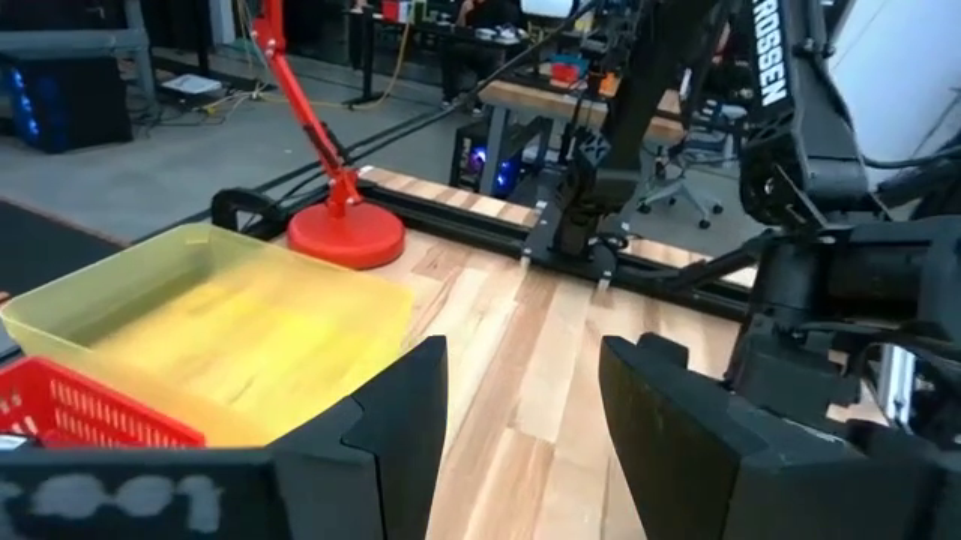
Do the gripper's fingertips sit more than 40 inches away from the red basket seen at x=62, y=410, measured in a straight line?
No.
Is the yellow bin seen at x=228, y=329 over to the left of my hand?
Yes.
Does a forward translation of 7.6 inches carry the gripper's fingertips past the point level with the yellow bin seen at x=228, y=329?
No.
